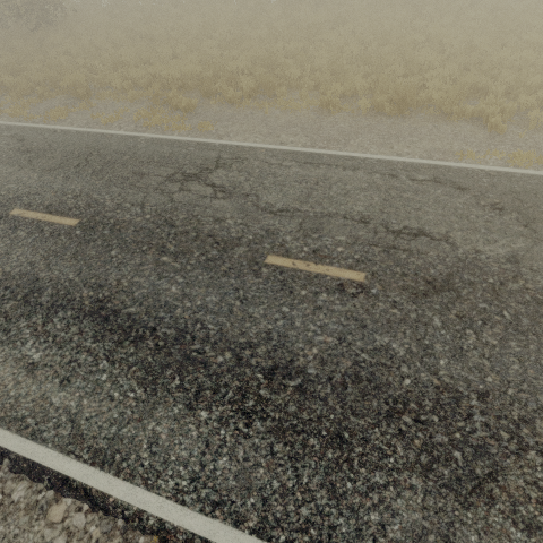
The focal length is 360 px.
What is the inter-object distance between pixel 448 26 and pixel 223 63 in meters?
8.41

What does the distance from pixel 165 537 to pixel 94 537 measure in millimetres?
798

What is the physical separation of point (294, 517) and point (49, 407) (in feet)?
11.4

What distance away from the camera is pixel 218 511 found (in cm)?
383

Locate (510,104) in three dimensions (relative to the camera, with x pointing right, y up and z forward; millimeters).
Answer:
(5749, 3998, 8360)

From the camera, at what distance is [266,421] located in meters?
4.32

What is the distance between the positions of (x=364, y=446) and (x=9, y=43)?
2288 centimetres

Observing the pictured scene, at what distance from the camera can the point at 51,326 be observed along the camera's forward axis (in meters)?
5.81

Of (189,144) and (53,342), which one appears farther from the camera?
(189,144)

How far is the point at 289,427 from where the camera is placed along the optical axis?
4.23 metres

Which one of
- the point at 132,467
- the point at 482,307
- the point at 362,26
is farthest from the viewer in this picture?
the point at 362,26

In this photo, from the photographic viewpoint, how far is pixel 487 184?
6674 millimetres

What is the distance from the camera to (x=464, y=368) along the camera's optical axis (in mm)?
4319

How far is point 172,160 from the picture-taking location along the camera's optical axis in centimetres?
879

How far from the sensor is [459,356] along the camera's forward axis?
4423mm

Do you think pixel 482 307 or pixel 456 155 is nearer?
pixel 482 307

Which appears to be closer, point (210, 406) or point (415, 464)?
point (415, 464)

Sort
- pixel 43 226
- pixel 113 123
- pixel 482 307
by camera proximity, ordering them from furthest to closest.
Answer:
pixel 113 123, pixel 43 226, pixel 482 307

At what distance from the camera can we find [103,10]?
2137cm

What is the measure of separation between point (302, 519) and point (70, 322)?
4378 mm

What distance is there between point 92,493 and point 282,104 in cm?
998

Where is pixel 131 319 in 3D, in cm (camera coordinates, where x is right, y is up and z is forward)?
(-210, -73, 564)

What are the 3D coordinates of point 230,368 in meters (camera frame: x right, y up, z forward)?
(-0.54, -1.29, 4.85)
